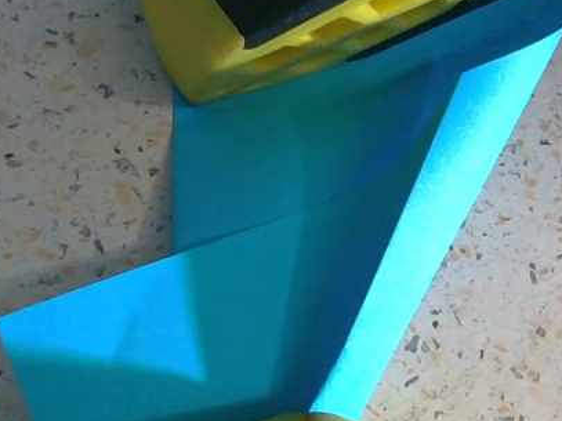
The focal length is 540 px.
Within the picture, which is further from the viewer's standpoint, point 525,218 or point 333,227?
point 525,218

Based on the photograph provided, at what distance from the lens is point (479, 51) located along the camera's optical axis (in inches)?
4.07

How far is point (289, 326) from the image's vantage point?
0.324ft

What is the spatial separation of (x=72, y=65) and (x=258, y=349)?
0.242 ft

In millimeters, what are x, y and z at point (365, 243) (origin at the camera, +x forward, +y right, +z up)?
(101, 16, -6)

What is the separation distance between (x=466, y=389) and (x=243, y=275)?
0.053 metres

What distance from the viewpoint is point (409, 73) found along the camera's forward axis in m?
0.110

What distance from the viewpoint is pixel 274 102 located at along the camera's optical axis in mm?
117

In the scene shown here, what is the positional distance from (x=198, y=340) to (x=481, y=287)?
64 millimetres

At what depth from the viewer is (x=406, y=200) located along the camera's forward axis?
0.330 ft

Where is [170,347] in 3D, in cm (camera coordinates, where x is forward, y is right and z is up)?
(9.6, -2.0, -2.5)

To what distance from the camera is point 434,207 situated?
0.328 feet

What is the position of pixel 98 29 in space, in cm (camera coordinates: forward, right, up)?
(12.4, -4.1, 4.0)

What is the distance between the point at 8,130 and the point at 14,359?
4.7 centimetres

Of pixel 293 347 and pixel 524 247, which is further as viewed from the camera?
pixel 524 247

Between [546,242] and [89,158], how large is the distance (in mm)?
105

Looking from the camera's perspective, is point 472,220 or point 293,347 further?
point 472,220

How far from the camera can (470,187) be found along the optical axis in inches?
4.01

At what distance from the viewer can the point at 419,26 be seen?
0.348 feet

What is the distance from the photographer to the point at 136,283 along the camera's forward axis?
10.0 centimetres

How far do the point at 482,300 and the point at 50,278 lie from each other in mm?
91
